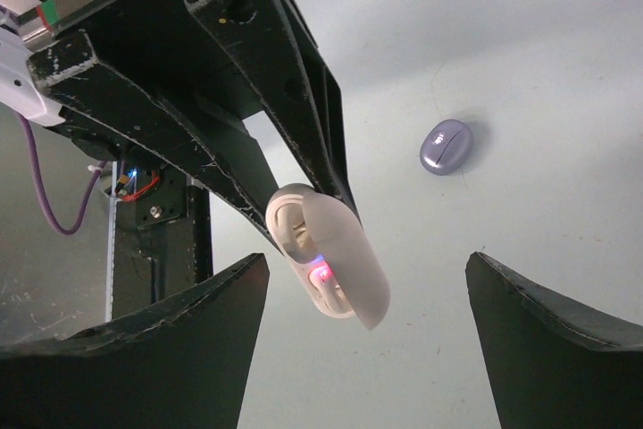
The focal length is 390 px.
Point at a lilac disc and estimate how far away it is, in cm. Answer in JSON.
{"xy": [446, 146], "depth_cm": 40.6}
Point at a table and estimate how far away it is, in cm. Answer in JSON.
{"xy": [612, 179], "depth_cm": 38.4}
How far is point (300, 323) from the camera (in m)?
0.417
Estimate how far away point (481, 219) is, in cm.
40.3
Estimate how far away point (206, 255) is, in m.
0.474
